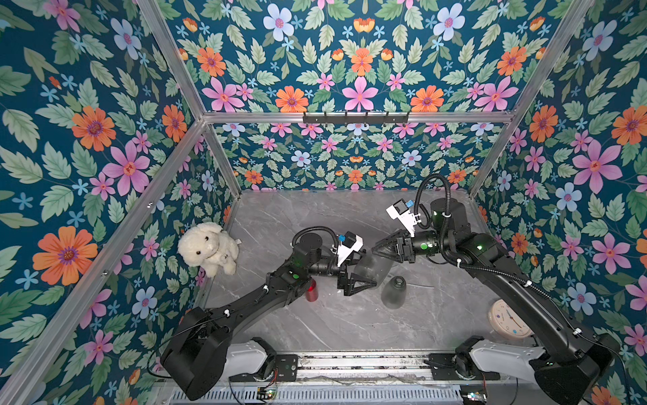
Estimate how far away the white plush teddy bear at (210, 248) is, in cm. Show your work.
Actual size ≈ 22.4 cm
Edges: (183, 231), (236, 266)
Apparent size = √((236 − 183)² + (266 − 231)²) = 64 px
Focal length ≈ 250 px
Distance = focal length × actual size / apparent size = 250 × 22.4 / 64 = 87.5 cm
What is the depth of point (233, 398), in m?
0.708
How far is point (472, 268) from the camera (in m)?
0.495
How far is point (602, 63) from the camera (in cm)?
65.5
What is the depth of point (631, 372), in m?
0.593
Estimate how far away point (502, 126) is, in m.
0.989
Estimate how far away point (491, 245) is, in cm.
49.8
